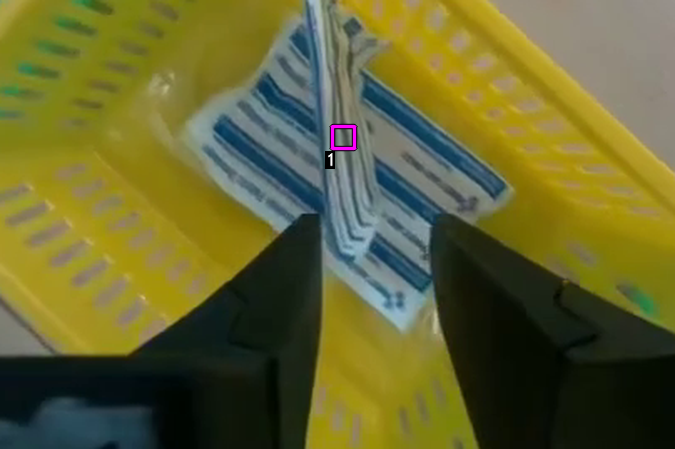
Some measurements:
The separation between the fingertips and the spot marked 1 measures 5 centimetres.
